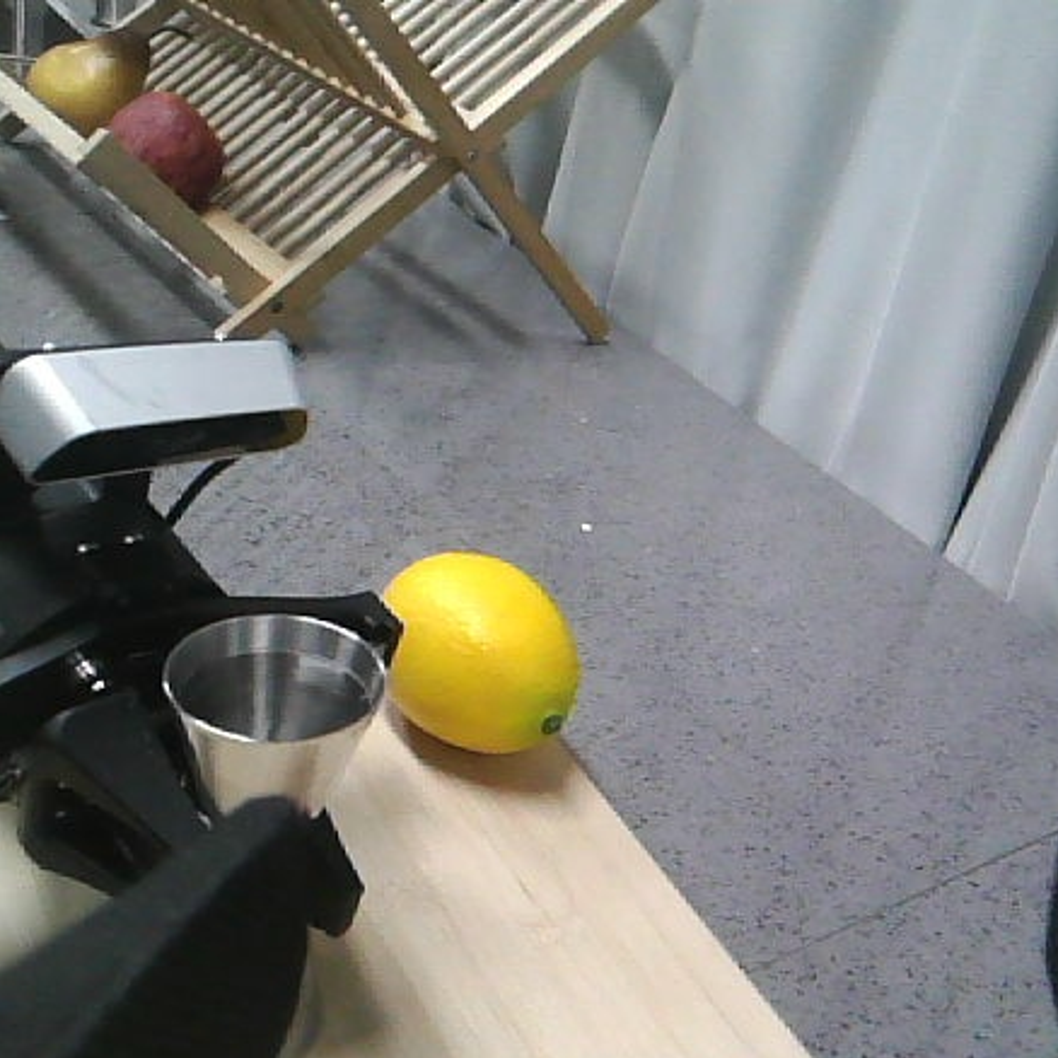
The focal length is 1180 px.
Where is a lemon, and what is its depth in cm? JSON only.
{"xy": [486, 665], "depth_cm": 39.7}
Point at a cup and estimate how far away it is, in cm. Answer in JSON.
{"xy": [276, 694], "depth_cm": 25.6}
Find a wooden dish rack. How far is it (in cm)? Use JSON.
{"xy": [346, 107], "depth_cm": 81.0}
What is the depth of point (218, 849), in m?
0.10
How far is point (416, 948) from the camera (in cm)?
35.3
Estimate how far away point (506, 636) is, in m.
0.40
